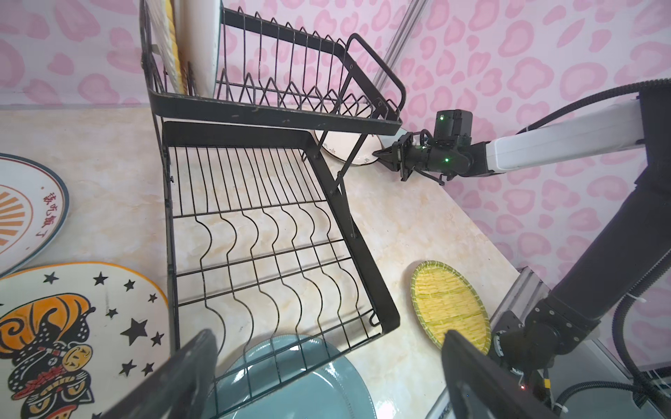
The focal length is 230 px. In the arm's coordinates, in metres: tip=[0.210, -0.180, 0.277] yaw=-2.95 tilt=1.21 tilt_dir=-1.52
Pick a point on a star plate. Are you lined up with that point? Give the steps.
Star plate: pixel (72, 326)
Where the gripper would land, going straight down: (249, 397)
Error right in the picture ≈ -0.200 m
Error up in the picture ≈ 0.057 m
Picture right, in the arm's axes = (cos(yaw), sin(yaw)) = (cos(-2.95), sin(-2.95)) = (-0.982, -0.190)
Picture up, in the arm's axes = (-sin(yaw), cos(yaw)) = (0.190, -0.982)
Move = error right · picture right + error up · picture up = -0.200 · (-0.982, -0.190) + 0.057 · (0.190, -0.982) = (0.207, -0.018) m
Target = tip + move = (0.210, -0.180) + (0.207, -0.018) = (0.417, -0.198) m
Distance to move = √(0.207² + (-0.018)²) = 0.208 m
Lined up (within 0.02 m)? 0.208 ≥ 0.02, so no
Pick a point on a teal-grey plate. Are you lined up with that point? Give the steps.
Teal-grey plate: pixel (301, 392)
Where the gripper would land, going straight down: (249, 397)
Error right in the picture ≈ 0.067 m
Error up in the picture ≈ 0.008 m
Picture right, in the arm's axes = (cos(yaw), sin(yaw)) = (cos(-2.95), sin(-2.95)) = (-0.982, -0.190)
Picture up, in the arm's axes = (-sin(yaw), cos(yaw)) = (0.190, -0.982)
Move = error right · picture right + error up · picture up = 0.067 · (-0.982, -0.190) + 0.008 · (0.190, -0.982) = (-0.064, -0.021) m
Target = tip + move = (0.210, -0.180) + (-0.064, -0.021) = (0.146, -0.201) m
Distance to move = √((-0.064)² + (-0.021)²) = 0.067 m
Lined up (within 0.02 m)? 0.067 ≥ 0.02, so no
